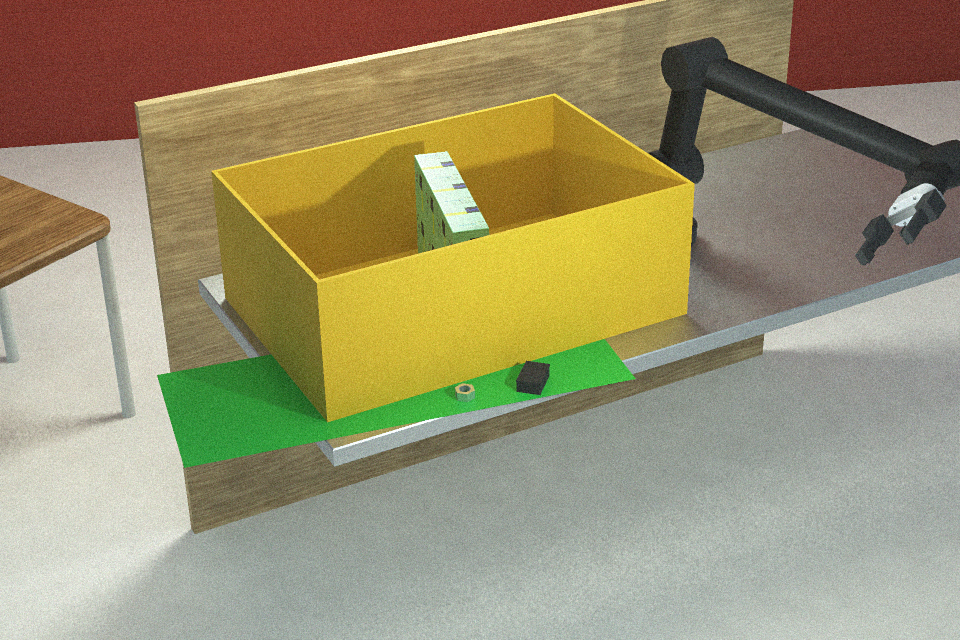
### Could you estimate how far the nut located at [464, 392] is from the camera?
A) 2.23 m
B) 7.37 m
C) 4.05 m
A

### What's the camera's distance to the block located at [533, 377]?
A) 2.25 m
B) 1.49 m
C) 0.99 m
A

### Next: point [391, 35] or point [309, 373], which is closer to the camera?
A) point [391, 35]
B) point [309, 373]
B

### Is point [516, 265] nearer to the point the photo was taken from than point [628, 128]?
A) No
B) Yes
B

